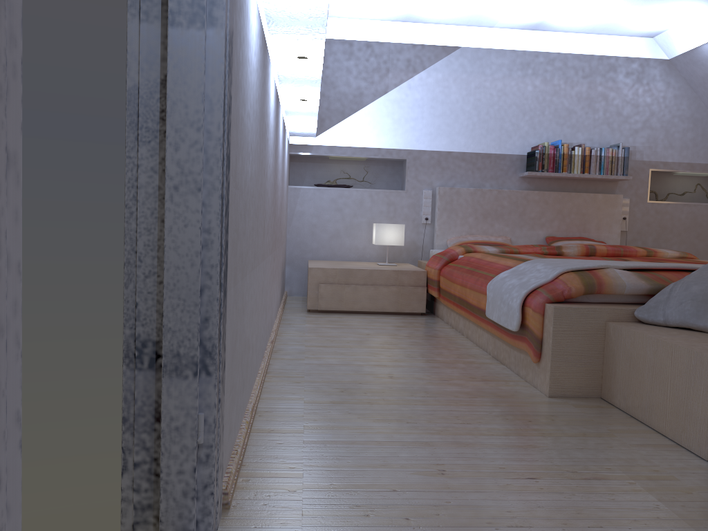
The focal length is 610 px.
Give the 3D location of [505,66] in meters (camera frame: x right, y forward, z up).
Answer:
(1.32, 5.32, 1.73)

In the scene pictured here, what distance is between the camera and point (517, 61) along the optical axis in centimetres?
533

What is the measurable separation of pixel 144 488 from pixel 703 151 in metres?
5.75

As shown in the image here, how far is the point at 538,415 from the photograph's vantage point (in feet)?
7.05

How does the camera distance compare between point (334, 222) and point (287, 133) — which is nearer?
point (287, 133)

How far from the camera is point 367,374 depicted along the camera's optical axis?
8.68 feet

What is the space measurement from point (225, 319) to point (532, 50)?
4852mm

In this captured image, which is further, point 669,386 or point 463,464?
point 669,386

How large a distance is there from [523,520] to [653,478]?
19.5 inches

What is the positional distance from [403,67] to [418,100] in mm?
309

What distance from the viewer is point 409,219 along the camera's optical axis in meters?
5.35

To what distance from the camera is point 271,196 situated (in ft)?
9.51

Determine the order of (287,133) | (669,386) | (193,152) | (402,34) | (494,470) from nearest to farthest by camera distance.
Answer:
(193,152) → (494,470) → (669,386) → (287,133) → (402,34)

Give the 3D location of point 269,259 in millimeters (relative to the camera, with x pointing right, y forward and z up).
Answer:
(-400, 2896, 28)

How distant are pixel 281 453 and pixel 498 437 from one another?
2.24 feet

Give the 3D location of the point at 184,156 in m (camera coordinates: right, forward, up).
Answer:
(-0.32, 1.17, 0.21)

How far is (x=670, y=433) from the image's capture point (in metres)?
1.95

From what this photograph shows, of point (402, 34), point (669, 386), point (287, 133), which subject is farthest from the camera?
point (402, 34)

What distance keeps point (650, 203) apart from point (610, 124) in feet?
2.62

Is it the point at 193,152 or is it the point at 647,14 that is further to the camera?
the point at 647,14

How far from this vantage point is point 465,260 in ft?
12.7

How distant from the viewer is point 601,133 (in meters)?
5.43

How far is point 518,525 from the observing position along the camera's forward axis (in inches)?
53.0
